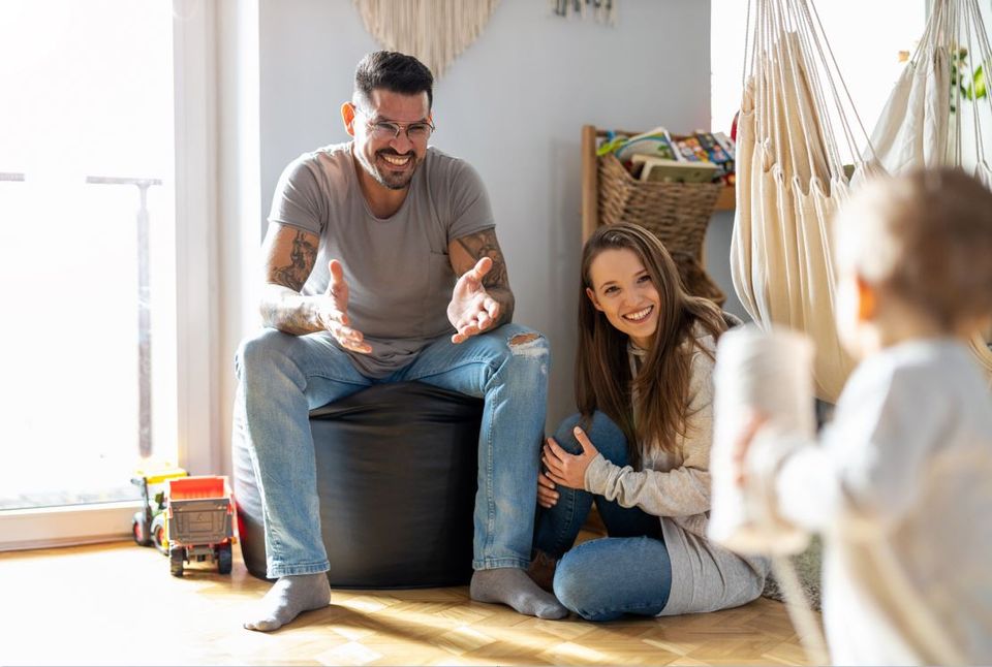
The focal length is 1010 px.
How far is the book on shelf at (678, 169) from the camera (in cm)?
247.1
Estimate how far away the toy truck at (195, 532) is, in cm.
207.8
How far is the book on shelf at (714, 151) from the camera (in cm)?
263.5
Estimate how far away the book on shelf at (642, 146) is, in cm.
249.6
